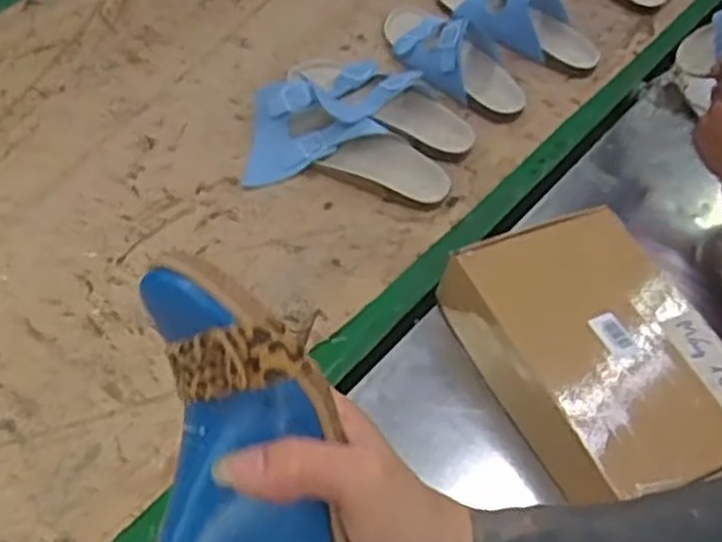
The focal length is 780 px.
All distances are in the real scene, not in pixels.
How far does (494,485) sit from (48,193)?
0.578 meters

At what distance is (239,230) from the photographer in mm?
890

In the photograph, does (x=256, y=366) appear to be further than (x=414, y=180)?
No

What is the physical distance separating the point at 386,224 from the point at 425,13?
412 mm

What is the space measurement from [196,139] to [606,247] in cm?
50.5

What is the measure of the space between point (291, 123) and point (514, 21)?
428 millimetres

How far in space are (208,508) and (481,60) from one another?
2.979 ft

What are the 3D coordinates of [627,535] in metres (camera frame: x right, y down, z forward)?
(0.131, 0.132, 0.394)

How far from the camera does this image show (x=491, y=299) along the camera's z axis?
81.6 centimetres

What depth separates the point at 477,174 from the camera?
1.006 metres

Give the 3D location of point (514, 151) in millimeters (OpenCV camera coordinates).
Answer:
(199, -155, 1038)

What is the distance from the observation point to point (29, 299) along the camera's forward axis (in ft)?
2.587

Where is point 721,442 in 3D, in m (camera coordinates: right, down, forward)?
(0.329, 0.158, 0.735)

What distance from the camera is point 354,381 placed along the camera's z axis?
803 millimetres

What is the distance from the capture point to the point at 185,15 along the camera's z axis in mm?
1129

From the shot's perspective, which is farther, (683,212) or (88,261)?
(683,212)

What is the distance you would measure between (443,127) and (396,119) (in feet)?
0.216

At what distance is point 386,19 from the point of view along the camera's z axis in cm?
115.9

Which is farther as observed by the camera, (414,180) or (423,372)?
(414,180)

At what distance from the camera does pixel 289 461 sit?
32.7 centimetres

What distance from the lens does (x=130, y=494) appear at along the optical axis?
27.31 inches

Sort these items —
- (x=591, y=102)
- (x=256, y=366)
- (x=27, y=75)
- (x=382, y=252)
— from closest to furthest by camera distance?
(x=256, y=366), (x=382, y=252), (x=27, y=75), (x=591, y=102)

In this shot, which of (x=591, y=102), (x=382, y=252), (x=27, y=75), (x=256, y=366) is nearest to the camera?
(x=256, y=366)
